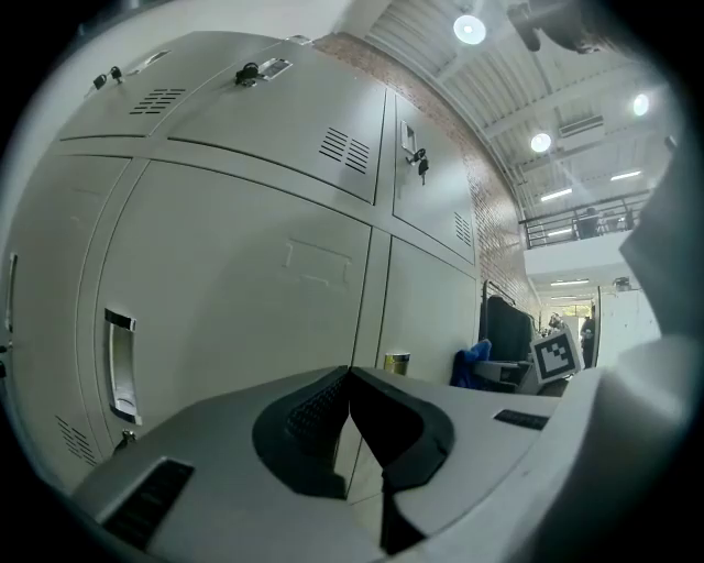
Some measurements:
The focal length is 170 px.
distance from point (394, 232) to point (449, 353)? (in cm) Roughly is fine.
22
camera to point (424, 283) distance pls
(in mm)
223
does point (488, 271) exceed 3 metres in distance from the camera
no
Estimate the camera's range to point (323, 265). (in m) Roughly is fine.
0.15
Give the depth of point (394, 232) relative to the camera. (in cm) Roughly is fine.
20
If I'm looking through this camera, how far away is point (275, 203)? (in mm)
136
